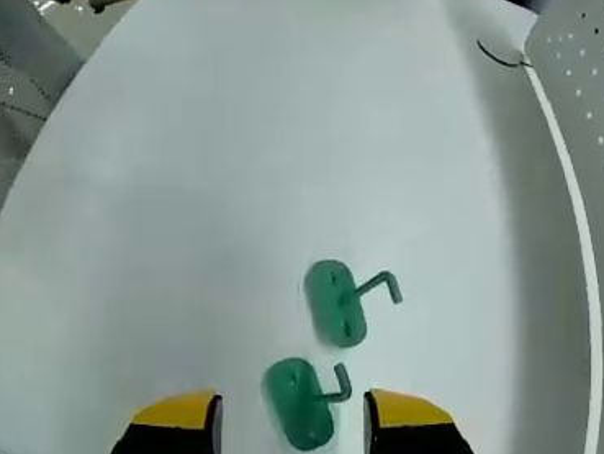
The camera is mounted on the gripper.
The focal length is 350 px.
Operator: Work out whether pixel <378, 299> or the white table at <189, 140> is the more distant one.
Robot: white table at <189, 140>
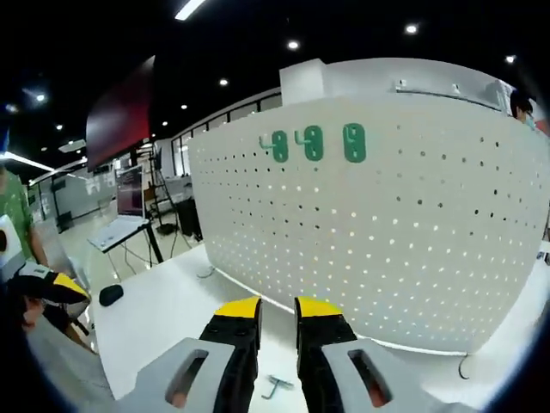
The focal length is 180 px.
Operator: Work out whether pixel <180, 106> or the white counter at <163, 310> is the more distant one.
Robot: pixel <180, 106>
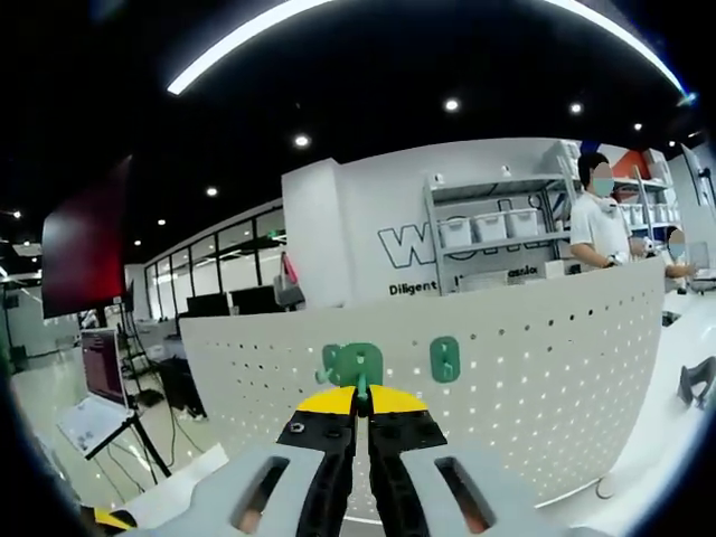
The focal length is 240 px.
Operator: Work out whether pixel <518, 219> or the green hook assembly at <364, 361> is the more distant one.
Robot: pixel <518, 219>
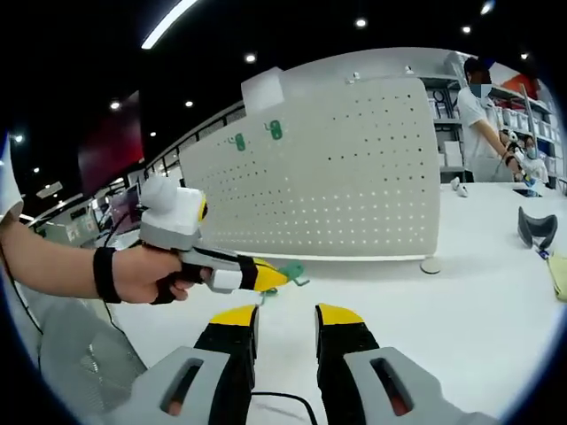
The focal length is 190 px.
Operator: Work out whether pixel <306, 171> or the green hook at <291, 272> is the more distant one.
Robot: pixel <306, 171>
